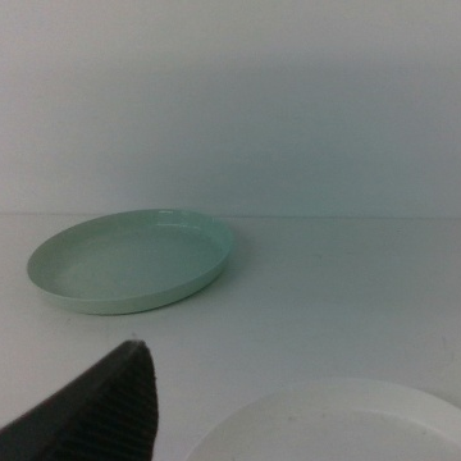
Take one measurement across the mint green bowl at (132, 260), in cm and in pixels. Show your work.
Physical size ≈ 18.5 cm
Opposite edges: (32, 281), (232, 241)
Size in the image = sqrt((232 - 32)^2 + (281 - 241)^2) = 204 px
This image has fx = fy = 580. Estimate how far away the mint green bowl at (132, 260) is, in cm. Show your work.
Distance = focal length * physical size / size in the image = 580 * 18.5 / 204 = 52.6 cm
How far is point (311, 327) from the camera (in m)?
0.46
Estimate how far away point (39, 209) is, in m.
0.68
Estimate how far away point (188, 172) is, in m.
0.65
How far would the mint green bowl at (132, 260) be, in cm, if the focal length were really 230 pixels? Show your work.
Distance = focal length * physical size / size in the image = 230 * 18.5 / 204 = 20.9 cm
